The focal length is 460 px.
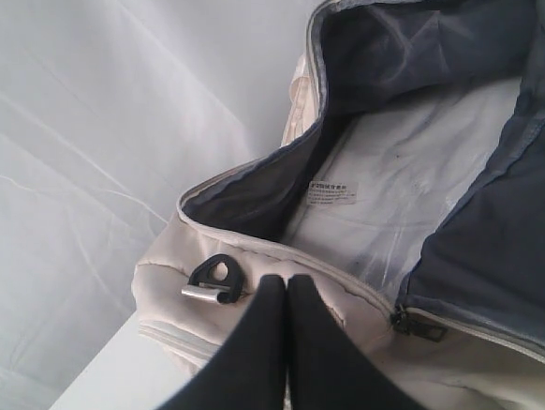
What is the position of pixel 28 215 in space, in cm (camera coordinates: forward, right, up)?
(69.6, -36.0, -1.5)

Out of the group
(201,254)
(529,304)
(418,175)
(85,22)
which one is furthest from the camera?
(85,22)

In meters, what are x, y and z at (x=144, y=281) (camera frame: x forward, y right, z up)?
(0.325, -0.089, -0.053)

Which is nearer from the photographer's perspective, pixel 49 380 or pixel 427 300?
pixel 427 300

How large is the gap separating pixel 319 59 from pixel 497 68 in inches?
6.37

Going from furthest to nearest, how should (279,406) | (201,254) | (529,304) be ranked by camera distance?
(201,254)
(529,304)
(279,406)

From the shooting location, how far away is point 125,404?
1.940 ft

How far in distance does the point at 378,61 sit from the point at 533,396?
327 mm

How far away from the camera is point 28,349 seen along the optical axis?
0.743 meters

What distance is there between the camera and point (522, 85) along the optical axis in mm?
371

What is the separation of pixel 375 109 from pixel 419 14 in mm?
130

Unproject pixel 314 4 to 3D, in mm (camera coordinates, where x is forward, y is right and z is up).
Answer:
(844, 77, 373)

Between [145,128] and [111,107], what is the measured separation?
6.0 centimetres

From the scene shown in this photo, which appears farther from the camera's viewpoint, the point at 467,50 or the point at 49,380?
the point at 49,380

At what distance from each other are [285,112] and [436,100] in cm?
44.3

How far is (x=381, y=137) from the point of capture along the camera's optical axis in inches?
18.99

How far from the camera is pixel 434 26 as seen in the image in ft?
1.305

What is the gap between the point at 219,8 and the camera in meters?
0.762

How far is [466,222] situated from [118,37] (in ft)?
1.986

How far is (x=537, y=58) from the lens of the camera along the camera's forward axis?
1.185 ft

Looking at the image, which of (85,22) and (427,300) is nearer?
(427,300)

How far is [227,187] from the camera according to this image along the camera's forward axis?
39.0 centimetres

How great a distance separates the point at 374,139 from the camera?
48.6 centimetres
